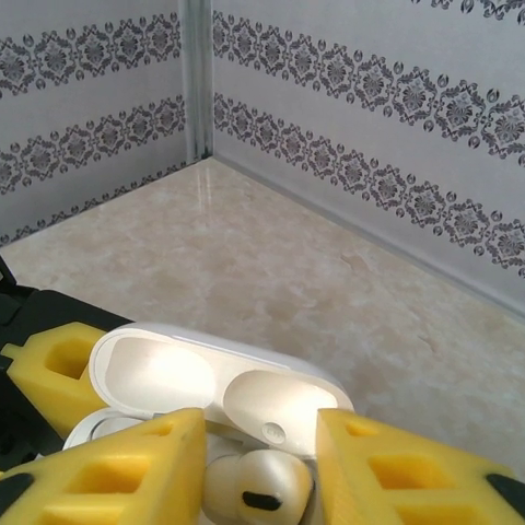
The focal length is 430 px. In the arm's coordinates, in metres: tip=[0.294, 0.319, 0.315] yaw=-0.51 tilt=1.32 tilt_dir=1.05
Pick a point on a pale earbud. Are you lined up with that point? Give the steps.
Pale earbud: pixel (255, 486)
Where the gripper would land if lowered vertically: (260, 429)
Error right in the picture ~ -0.001 m
Error up in the picture ~ -0.012 m
Picture right, in the arm's axes = (cos(yaw), sin(yaw)) = (cos(-0.51), sin(-0.51)) = (0.873, -0.488)
Picture up, in the arm's axes = (-sin(yaw), cos(yaw)) = (0.488, 0.873)
Move = error right * picture right + error up * picture up = -0.001 * (0.873, -0.488) + (-0.012) * (0.488, 0.873) = (-0.007, -0.010) m
New position = tip + move = (0.294, 0.319) + (-0.007, -0.010) = (0.287, 0.309) m
Length of the move = sqrt((-0.007)**2 + (-0.010)**2) = 0.012 m
Lined up (within 0.02 m)? 0.012 < 0.02, so yes
